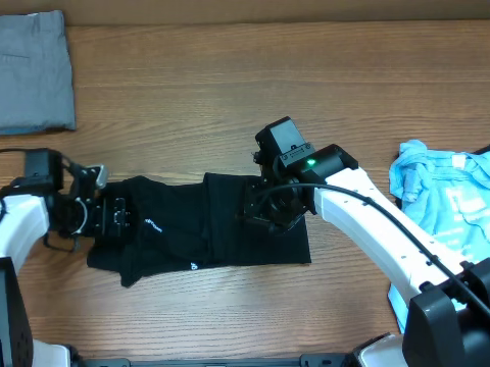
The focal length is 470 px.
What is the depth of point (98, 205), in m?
0.80
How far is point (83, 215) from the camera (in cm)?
78.2
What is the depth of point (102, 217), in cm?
79.0
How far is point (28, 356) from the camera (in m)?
0.48
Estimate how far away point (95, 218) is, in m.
0.80
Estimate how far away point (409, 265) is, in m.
0.46
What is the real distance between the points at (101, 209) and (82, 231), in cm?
5.2
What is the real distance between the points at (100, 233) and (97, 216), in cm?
3.1
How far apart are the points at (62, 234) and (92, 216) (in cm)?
7.4
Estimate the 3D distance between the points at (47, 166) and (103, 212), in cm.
12.6
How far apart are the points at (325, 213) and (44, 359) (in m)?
0.40
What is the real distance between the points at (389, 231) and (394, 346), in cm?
17.2
